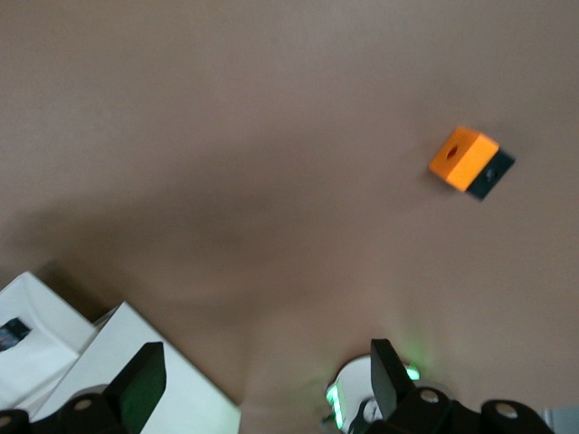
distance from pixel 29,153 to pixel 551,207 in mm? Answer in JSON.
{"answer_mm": 848}
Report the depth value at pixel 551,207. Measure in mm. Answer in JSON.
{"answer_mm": 567}
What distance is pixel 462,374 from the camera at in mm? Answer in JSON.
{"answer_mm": 708}
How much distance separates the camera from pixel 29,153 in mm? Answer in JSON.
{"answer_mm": 553}
